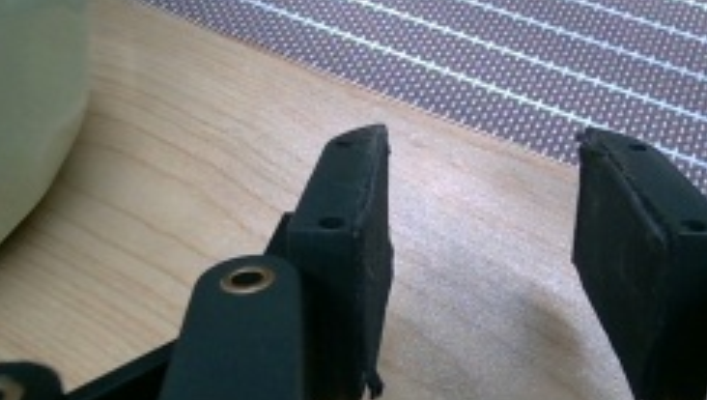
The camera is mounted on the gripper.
Compare the surface at [528, 82] with the surface at [285, 276]: which one is closer to the camera? the surface at [285, 276]
If you measured straight from the table at [256, 189] to the surface at [534, 82] with a ruler, what would you get? Round it. 7 cm
Could you check if the table at [256, 189] is closer to the camera than 6 cm? no
How much is the distance from the surface at [285, 276] to the surface at [702, 276]? Round it. 5 cm
distance camera the surface at [534, 82]
Round it. 14 cm
